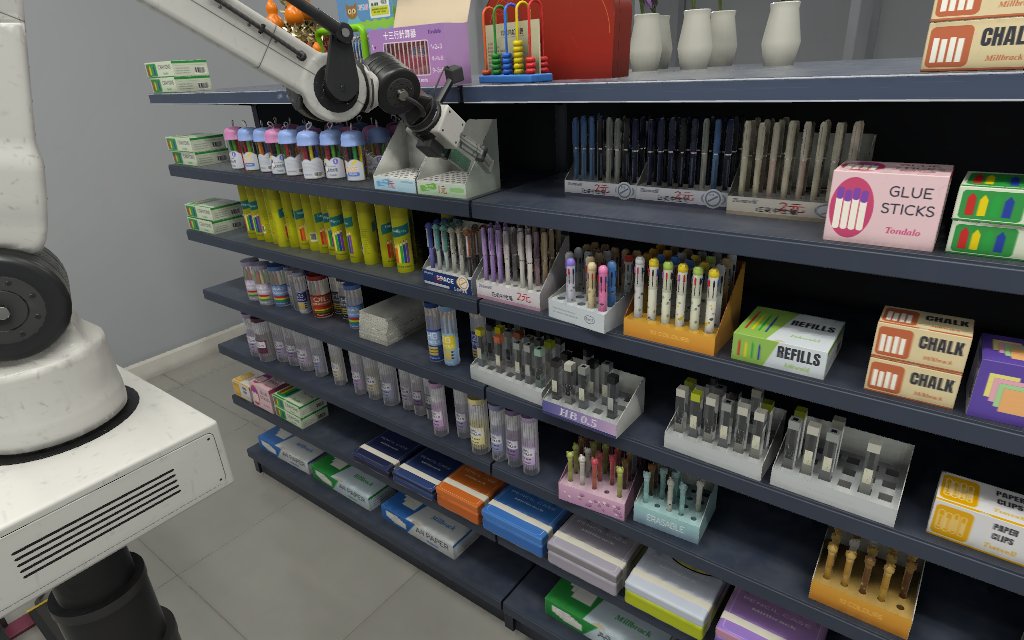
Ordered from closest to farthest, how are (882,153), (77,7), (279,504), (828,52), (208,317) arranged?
(882,153) < (279,504) < (77,7) < (208,317) < (828,52)

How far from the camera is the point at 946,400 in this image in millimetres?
757

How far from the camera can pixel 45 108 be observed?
2.48 metres

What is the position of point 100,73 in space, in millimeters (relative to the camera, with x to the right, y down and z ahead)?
(-1797, -1076, 2603)

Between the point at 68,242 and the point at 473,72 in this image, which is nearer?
the point at 68,242

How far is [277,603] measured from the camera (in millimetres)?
1701

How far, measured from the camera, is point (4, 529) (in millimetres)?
607

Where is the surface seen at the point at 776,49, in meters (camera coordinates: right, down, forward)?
(0.484, -0.495, 1.091)

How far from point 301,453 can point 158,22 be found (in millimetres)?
2145

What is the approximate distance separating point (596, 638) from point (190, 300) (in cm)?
268.4

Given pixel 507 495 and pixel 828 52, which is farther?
pixel 828 52

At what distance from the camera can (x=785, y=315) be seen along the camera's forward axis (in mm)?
940

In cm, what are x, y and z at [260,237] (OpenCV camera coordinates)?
(-71.7, -23.5, 169.9)

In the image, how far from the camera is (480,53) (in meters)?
4.46

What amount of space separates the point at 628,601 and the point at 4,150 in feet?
4.06

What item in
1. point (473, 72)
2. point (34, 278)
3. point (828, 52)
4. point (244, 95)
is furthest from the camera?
point (473, 72)

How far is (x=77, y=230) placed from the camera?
265.3 cm

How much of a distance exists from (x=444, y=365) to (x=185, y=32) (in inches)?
98.68

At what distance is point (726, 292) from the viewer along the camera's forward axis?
946 mm

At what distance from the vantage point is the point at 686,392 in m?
1.00

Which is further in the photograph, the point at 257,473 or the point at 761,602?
the point at 257,473

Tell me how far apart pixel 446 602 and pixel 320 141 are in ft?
4.16

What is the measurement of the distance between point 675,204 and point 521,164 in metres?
0.51
